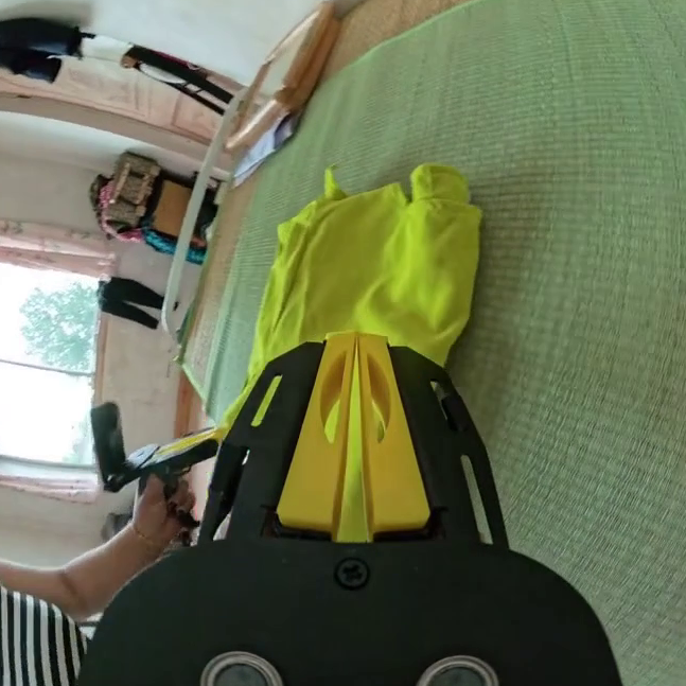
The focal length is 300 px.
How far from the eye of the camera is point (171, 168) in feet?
7.920

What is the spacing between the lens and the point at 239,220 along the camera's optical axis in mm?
857

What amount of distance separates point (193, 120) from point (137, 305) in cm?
255.1

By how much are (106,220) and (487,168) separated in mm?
3285

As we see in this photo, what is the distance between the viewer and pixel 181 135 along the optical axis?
2.005m

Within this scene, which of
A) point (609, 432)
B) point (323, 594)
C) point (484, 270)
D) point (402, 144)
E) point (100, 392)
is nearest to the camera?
point (323, 594)

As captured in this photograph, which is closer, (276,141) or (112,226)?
(276,141)

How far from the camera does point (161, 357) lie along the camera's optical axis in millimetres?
3691

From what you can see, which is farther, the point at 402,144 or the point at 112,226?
the point at 112,226

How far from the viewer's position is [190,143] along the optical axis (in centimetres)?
211.7

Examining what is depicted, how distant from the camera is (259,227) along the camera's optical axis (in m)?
0.695

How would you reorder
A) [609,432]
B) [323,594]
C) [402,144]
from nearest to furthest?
[323,594] < [609,432] < [402,144]

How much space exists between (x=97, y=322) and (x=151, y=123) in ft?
8.837

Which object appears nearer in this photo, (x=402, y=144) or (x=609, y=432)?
(x=609, y=432)

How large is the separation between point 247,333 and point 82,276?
12.976 feet

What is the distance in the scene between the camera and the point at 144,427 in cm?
369.5

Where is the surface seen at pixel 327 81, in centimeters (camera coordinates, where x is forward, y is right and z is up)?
(59.6, -4.3, 67.7)

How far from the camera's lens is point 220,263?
3.035 ft

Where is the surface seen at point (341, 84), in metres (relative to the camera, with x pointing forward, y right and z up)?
(0.532, -0.004, 0.591)

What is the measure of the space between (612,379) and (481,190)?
20.5 centimetres

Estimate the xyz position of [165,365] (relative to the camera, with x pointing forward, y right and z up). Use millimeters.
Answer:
(3740, -2479, -303)

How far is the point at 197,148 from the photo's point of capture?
2.176 meters

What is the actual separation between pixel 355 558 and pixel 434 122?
0.437 meters
